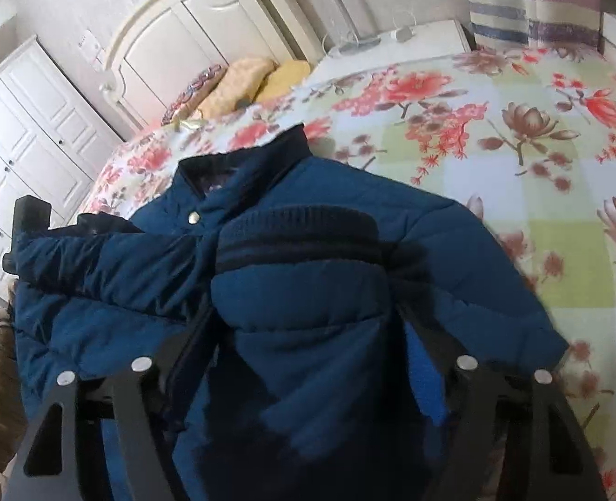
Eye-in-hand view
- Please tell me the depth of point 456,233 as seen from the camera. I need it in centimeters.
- The depth is 13.6 cm.
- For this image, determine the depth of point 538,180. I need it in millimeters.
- 148 mm from the camera.
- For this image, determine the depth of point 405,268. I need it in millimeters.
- 138 mm from the camera.
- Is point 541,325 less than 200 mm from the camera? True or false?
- True.
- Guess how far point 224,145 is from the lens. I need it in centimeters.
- It's about 41.6 cm away.
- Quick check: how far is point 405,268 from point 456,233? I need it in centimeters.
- Approximately 3.4 cm.
